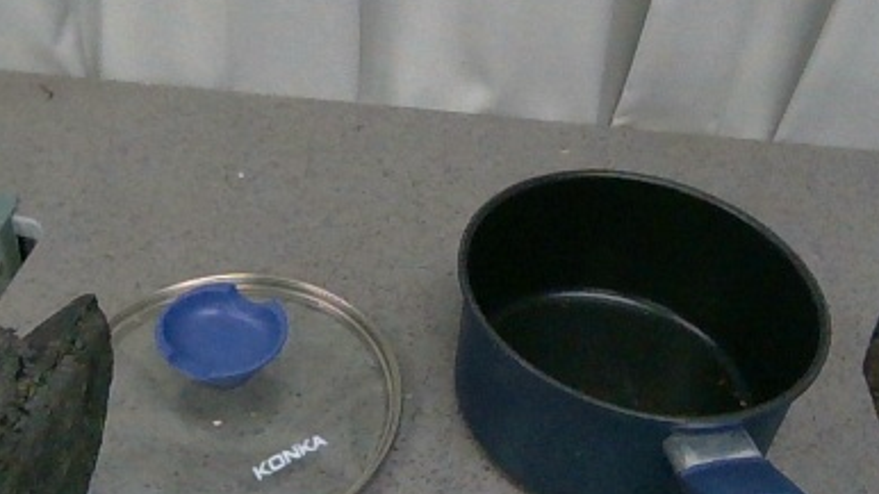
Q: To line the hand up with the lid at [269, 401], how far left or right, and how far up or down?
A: 74 mm to the left / 266 mm down.
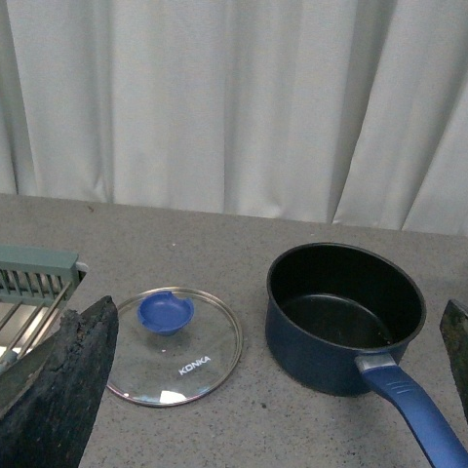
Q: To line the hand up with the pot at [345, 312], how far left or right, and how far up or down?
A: 128 mm to the right / 270 mm down.
